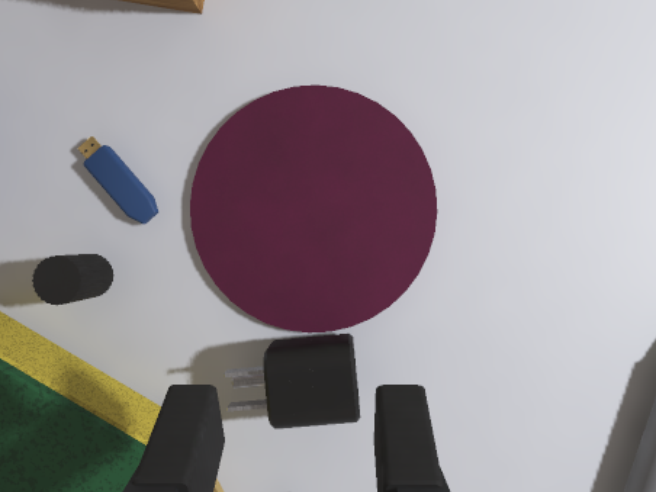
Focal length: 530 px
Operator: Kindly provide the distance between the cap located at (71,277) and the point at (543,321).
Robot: 18.4 centimeters
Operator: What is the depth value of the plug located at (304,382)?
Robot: 18.8 centimeters
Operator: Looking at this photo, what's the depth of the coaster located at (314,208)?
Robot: 21.4 centimeters
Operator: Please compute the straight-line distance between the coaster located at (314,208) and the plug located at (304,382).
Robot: 6.9 centimeters
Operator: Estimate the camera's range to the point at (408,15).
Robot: 21.6 centimeters
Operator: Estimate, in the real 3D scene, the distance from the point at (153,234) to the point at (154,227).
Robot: 0.3 centimeters
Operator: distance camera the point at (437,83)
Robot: 21.6 centimeters
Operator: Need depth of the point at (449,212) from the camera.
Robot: 21.6 centimeters
